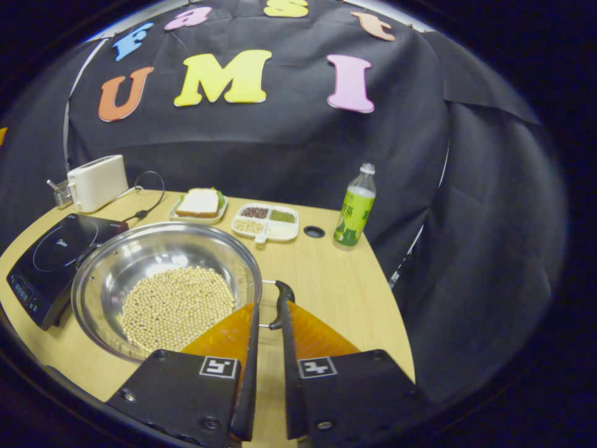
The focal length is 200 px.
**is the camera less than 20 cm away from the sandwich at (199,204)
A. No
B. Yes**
A.

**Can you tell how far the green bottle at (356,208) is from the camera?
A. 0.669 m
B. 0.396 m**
B.

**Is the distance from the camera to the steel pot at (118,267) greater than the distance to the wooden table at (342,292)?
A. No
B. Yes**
A.

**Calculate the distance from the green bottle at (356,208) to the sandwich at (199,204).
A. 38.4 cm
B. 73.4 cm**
A.

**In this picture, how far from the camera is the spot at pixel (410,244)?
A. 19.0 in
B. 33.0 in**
B.

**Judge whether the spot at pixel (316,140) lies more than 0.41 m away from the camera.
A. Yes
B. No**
A.

